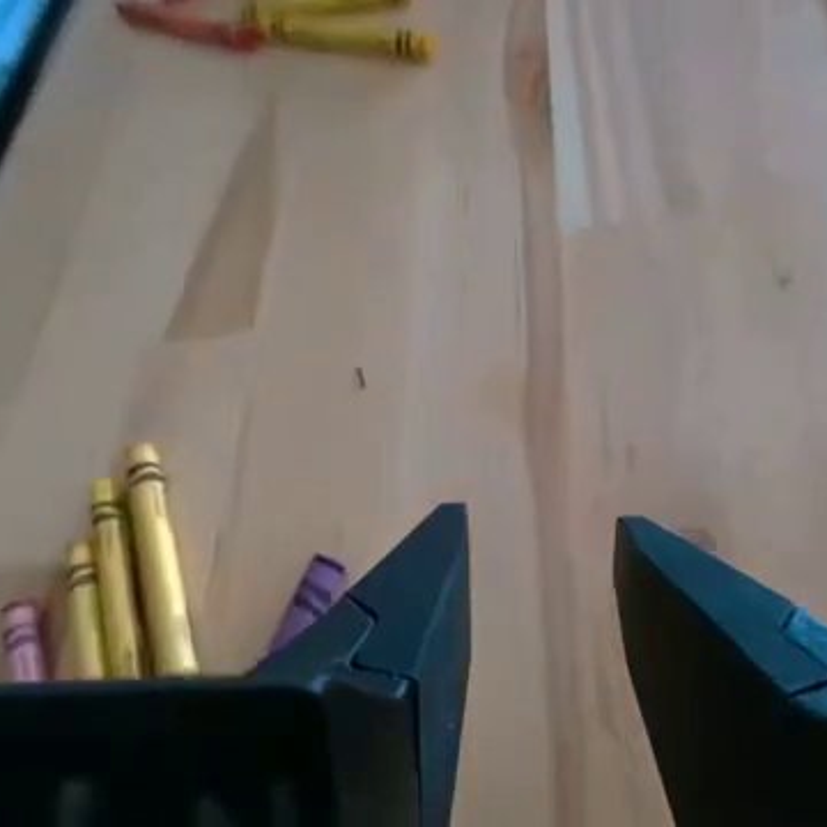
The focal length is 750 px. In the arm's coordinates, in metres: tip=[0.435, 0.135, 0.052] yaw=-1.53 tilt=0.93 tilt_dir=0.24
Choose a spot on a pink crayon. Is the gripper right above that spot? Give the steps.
Pink crayon: at (21, 612)
Where the gripper would land: (614, 643)
Offset right in the picture ≈ -0.149 m
Offset up in the picture ≈ 0.014 m
Picture right, in the arm's axes = (cos(yaw), sin(yaw)) = (cos(-1.53), sin(-1.53)) = (0.041, -0.999)
Picture up, in the arm's axes = (-sin(yaw), cos(yaw)) = (0.999, 0.041)
Move = offset right × picture right + offset up × picture up = -0.149 × (0.041, -0.999) + 0.014 × (0.999, 0.041) = (0.008, 0.149) m
Goal = tip + move = (0.435, 0.135) + (0.008, 0.149) = (0.443, 0.284) m
Distance to move = √(0.008² + 0.149²) = 0.149 m
Lined up (within 0.02 m)? 0.149 ≥ 0.02, so no
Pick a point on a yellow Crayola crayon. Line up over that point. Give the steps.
Yellow Crayola crayon: at (81, 582)
Where the gripper would land: (614, 643)
Offset right in the picture ≈ -0.132 m
Offset up in the picture ≈ 0.021 m
Picture right, in the arm's axes = (cos(yaw), sin(yaw)) = (cos(-1.53), sin(-1.53)) = (0.041, -0.999)
Picture up, in the arm's axes = (-sin(yaw), cos(yaw)) = (0.999, 0.041)
Move = offset right × picture right + offset up × picture up = -0.132 × (0.041, -0.999) + 0.021 × (0.999, 0.041) = (0.016, 0.133) m
Goal = tip + move = (0.435, 0.135) + (0.016, 0.133) = (0.451, 0.268) m
Distance to move = √(0.016² + 0.133²) = 0.134 m
Lined up to begin with (within 0.02 m)? 0.134 ≥ 0.02, so no
